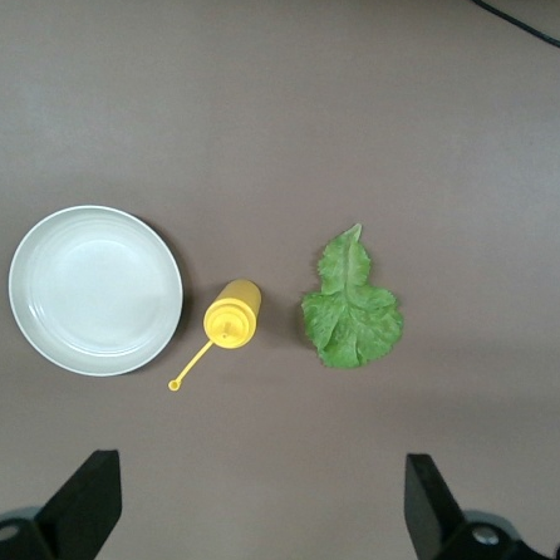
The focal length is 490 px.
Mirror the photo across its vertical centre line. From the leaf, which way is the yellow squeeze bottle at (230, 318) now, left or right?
right
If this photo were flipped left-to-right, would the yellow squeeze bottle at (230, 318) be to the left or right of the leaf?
right
